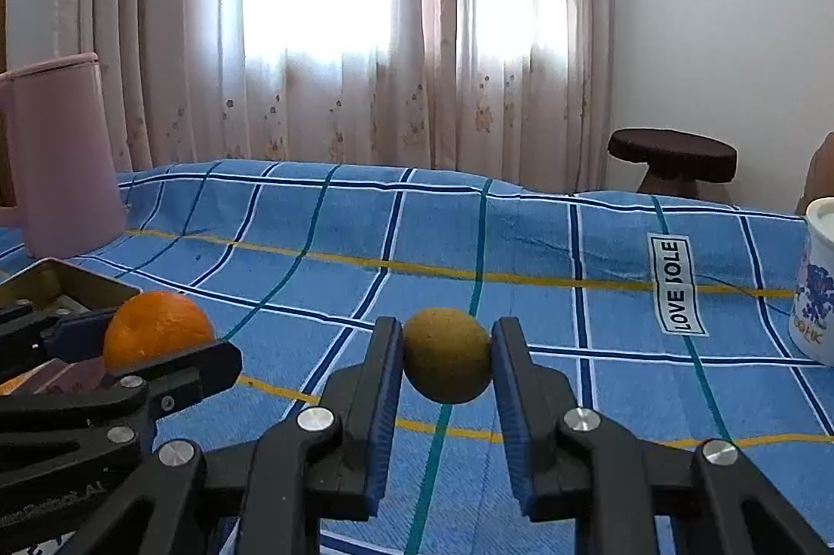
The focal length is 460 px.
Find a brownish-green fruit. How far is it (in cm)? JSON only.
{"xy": [447, 354], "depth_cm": 11.9}
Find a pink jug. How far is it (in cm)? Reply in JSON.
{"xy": [46, 160], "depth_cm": 35.6}
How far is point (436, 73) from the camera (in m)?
1.50
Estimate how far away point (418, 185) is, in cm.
41.9
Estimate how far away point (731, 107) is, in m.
1.98
